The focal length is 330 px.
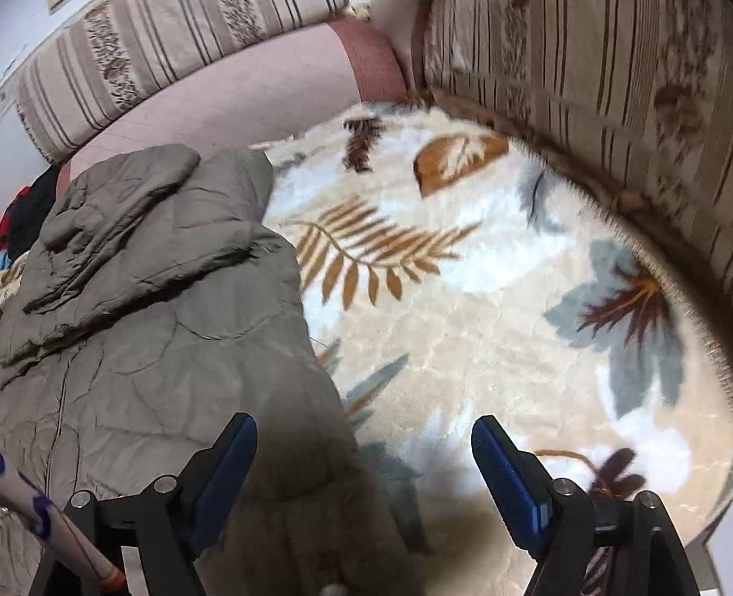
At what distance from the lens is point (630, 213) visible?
228mm

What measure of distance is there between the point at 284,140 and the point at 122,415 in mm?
533

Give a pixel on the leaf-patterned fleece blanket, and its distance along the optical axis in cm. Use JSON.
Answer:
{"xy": [476, 302], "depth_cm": 21.0}

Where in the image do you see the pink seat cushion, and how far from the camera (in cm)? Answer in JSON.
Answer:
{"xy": [242, 100], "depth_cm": 49.3}

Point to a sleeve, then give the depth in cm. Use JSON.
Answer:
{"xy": [119, 211], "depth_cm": 25.0}

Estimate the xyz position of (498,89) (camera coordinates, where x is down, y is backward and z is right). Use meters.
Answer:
(-0.309, -0.379, 0.190)

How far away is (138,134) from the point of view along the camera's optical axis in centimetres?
46.8

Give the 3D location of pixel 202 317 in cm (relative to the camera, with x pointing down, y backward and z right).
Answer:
(1.2, -21.3, -11.7)

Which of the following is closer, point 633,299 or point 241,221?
point 633,299

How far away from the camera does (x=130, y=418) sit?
16.6 centimetres

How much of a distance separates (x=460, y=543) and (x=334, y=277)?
20.7cm

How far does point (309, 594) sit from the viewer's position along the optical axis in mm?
89

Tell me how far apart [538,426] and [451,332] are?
79 mm

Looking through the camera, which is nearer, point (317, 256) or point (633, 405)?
point (633, 405)

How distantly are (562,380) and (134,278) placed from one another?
1.084ft

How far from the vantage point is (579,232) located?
0.238m

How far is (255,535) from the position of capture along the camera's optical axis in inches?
4.31

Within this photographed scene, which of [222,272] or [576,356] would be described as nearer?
[576,356]

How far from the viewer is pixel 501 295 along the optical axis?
0.692 feet

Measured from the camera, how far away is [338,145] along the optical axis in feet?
1.416
